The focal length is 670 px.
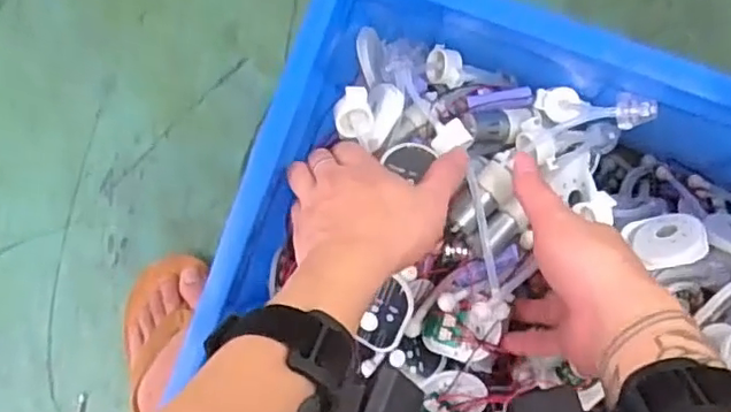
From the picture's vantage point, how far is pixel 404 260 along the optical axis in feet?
1.23

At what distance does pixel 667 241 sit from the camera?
46.6 cm

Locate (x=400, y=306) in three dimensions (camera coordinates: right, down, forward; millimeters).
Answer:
(24, 70, 464)

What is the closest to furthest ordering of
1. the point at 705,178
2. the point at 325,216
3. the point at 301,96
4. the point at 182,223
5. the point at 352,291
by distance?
1. the point at 352,291
2. the point at 325,216
3. the point at 301,96
4. the point at 705,178
5. the point at 182,223

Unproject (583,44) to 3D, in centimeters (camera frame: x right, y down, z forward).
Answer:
(14.1, -10.5, 43.3)

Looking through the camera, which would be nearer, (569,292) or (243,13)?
(569,292)

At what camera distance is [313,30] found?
0.46 metres

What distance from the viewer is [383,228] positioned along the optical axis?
37.6 cm

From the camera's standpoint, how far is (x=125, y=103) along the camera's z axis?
28.90 inches

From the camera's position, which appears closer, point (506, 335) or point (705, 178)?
point (506, 335)

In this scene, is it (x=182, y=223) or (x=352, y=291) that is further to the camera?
(x=182, y=223)

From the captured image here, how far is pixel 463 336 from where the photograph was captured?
48.0cm

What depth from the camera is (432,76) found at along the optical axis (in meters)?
0.53

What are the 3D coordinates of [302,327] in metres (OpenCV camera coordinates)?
(-0.029, 0.056, 0.310)

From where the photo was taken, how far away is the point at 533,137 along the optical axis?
48.1 cm

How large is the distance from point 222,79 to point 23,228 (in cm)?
27.7

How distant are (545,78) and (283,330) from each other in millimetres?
352

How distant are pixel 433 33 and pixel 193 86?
29.6cm

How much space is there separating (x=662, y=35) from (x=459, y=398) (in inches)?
17.17

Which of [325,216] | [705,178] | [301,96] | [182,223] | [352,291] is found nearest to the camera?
[352,291]

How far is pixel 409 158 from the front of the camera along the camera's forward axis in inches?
18.43

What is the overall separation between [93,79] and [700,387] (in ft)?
2.22

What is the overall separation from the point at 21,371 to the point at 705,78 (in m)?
0.71
